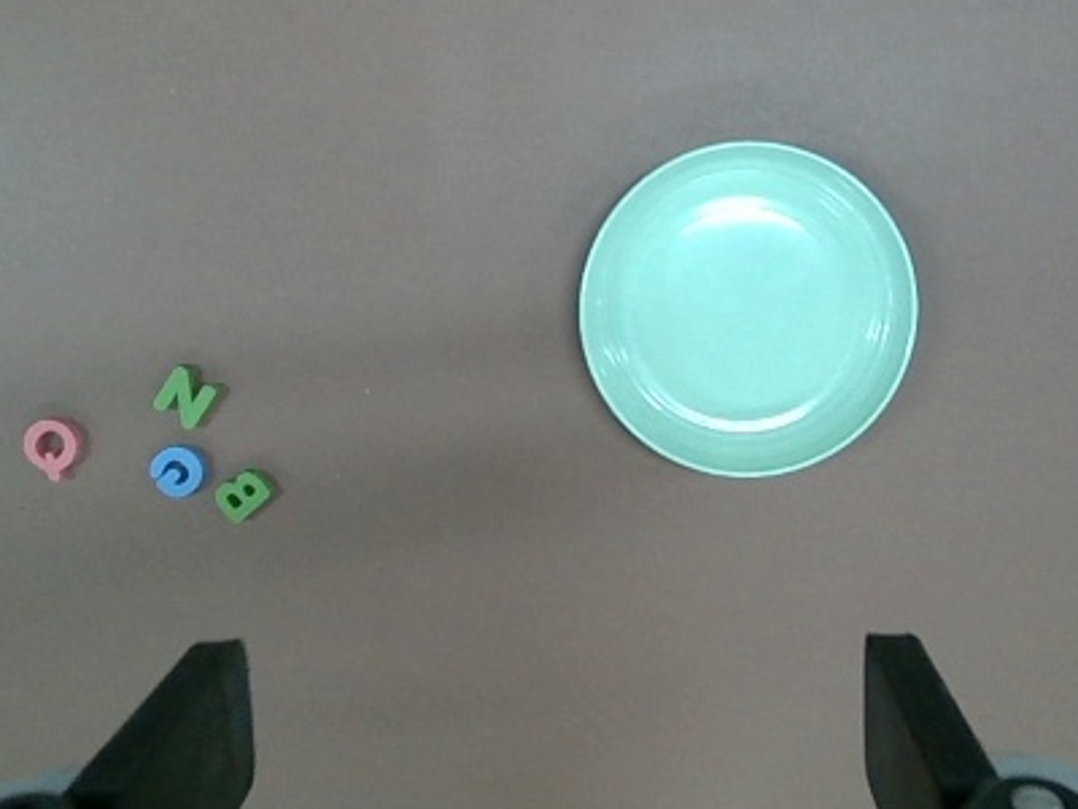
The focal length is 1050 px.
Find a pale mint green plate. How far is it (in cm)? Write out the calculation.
Position in the image: (747, 300)
Endpoints: (580, 310), (914, 310)
Size in the image = 914 - 580 = 334 px
Real size ≈ 19.7 cm
Depth = focal length * real size / size in the image = 1050 * 19.7 / 334 = 61.9 cm
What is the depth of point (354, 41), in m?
0.624
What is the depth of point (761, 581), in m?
0.650
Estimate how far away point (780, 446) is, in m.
0.626
